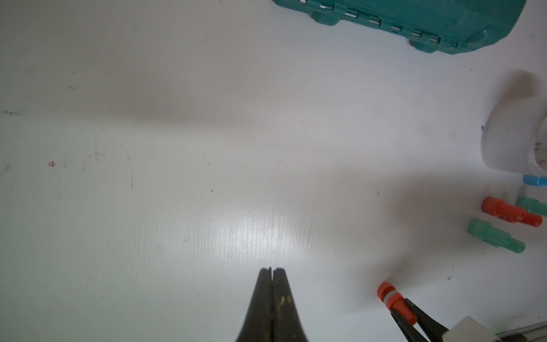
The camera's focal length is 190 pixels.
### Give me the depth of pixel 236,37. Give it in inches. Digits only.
6.8

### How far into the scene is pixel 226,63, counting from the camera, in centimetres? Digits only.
17.4

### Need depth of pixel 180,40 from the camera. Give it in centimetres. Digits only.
16.2

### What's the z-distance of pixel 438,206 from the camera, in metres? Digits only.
0.274

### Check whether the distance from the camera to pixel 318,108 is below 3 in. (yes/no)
no

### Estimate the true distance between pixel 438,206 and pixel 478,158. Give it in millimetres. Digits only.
89

